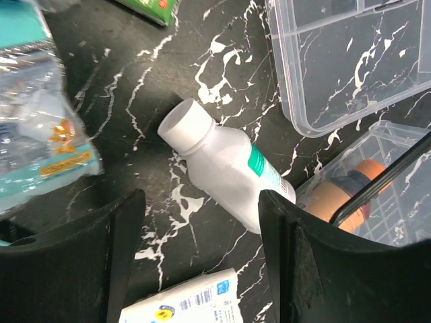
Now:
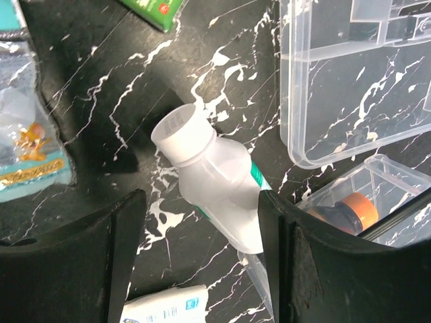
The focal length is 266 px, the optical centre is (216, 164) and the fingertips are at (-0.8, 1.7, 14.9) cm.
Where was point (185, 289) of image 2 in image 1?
[215, 274]
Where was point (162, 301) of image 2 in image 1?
[194, 287]
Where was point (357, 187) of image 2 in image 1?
[366, 156]
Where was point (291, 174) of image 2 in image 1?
[300, 149]
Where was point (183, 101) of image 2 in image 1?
[189, 90]
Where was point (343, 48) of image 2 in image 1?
[328, 22]
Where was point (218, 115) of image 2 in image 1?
[222, 98]
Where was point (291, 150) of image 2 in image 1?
[296, 124]
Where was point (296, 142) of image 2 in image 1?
[299, 116]
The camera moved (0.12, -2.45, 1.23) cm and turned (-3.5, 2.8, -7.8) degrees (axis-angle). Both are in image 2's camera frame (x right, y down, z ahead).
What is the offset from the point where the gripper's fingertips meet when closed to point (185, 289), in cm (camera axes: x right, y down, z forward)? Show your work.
Same point in image 1: (215, 274)
Lens distortion: small
With the camera's turn undone = (215, 274) rotated by (3.5, -2.8, 7.8) degrees = (189, 254)
Disparity in y = 254 − 289 = -35 px
Pixels from centre = 254 − 164 = 90 px
Depth = (focal length × move down − pixels from centre × move ahead) / disparity = (266 × (-2.45) − 90 × 1.23) / (-35) = (-651.7 − 110.7) / (-35) = -762.4 / (-35) = 21.8 cm
Right of the camera ≈ -2.5 cm
Down from the camera ≈ 10.4 cm
From the fingertips = (right, down, depth) − fingertips = (-2.5, 10.4, 21.8) − (-0.8, 1.7, 14.9) = (-1.7, 8.7, 6.9) cm
Between the fingers? no
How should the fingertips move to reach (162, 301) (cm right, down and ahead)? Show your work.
Same point in image 1: (194, 287)
Lens distortion: small
With the camera's turn undone = (194, 287) rotated by (3.5, -2.8, 7.8) degrees = (166, 264)
Disparity in y = 264 − 301 = -37 px
Pixels from centre = 264 − 164 = 100 px
Depth = (focal length × move down − pixels from centre × move ahead) / disparity = (266 × (-2.45) − 100 × 1.23) / (-37) = (-651.7 − 123) / (-37) = -774.7 / (-37) = 20.9 cm
Right of the camera = (x − centre x) × depth / focal length = (162 − 216) × 20.9 / 266 = -4.2 cm
Down from the camera = (y − centre y) × depth / focal length = (301 − 164) × 20.9 / 266 = 10.8 cm
From the fingertips = (right, down, depth) − fingertips = (-4.2, 10.8, 20.9) − (-0.8, 1.7, 14.9) = (-3.4, 9.1, 6.0) cm
Between the fingers? no
